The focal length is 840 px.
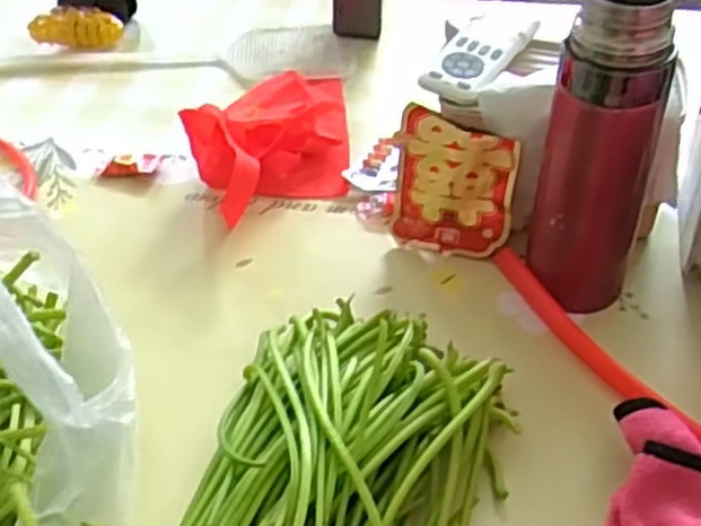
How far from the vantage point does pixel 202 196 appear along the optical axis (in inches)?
26.49

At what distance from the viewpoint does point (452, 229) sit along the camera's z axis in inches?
23.64

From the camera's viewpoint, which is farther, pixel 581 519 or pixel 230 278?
pixel 230 278

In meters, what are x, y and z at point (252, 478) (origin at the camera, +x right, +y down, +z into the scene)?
(-0.049, 0.109, 0.426)

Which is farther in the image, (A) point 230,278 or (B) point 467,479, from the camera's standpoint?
(A) point 230,278

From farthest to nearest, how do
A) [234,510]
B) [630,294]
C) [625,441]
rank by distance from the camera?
[630,294] → [625,441] → [234,510]

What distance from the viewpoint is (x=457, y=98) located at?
577 mm

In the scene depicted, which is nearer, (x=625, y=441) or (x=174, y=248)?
(x=625, y=441)

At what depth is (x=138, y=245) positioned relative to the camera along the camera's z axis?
629 millimetres

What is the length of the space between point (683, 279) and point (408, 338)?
222mm

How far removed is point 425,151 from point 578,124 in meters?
0.132

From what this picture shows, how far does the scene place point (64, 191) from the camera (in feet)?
2.240

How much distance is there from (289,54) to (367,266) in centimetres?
31.4

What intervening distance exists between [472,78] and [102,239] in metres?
0.296

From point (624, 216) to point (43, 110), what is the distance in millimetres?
532

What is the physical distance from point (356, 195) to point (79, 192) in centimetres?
22.2

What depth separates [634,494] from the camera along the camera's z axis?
433mm

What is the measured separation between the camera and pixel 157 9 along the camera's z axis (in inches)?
35.74

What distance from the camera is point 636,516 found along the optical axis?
0.428 metres

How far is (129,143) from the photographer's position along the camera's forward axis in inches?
28.86

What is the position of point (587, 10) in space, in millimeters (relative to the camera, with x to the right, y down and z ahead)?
(129, -137, 451)

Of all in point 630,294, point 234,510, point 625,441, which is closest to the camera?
point 234,510

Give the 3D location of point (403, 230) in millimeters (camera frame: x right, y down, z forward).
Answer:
(39, -24, 620)
